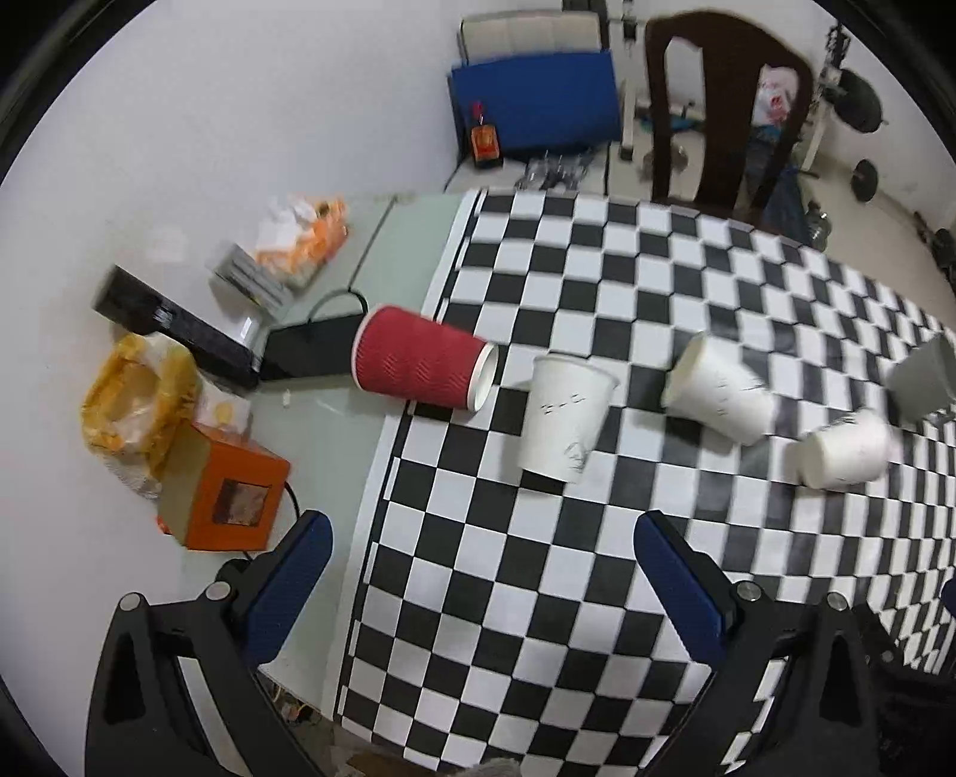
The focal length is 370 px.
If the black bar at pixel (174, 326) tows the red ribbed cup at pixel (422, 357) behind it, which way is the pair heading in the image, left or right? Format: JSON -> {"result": "left"}
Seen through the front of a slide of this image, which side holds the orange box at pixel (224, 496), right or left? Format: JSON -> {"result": "left"}
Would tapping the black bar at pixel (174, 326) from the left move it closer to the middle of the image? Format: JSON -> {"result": "yes"}
